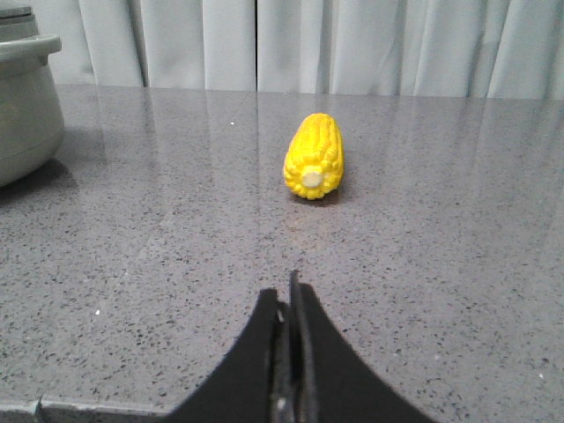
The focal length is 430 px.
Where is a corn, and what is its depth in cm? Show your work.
Pixel: (314, 163)
Edges: (285, 156), (343, 156)
Size in pixels = 343 - 285 = 58 px
Physical size ~ 4.8 cm
Distance from the camera = focal length * physical size / size in pixels = 430 * 4.8 / 58 = 35.6 cm
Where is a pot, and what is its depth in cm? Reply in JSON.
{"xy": [32, 123], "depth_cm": 36.3}
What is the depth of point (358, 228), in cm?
32.6
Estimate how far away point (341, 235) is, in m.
0.316
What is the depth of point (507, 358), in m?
0.214
